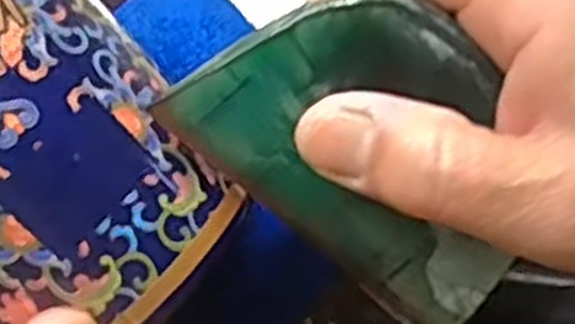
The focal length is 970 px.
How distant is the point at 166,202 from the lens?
20.9 cm

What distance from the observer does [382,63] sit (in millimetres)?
210

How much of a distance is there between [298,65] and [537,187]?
0.180 feet

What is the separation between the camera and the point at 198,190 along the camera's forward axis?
0.21 m

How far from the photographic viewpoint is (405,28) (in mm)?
208

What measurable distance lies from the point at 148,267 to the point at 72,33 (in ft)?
0.17

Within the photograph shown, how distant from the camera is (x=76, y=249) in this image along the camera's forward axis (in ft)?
0.66

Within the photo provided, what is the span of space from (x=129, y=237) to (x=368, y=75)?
0.06m

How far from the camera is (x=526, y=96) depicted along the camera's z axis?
20.8 centimetres

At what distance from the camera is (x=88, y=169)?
201 mm

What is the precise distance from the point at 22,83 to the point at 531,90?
10.6cm

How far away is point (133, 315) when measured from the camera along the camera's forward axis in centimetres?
20.6

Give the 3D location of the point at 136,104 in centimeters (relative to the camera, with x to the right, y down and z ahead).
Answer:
(-3.4, -1.3, 21.3)

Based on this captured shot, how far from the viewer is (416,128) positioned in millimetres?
201

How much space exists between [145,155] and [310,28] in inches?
1.77

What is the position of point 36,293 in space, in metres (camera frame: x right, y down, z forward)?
(-0.053, 0.028, 0.202)

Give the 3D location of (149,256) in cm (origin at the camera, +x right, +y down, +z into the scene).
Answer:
(-2.9, 2.0, 20.6)

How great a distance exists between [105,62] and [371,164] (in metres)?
0.06
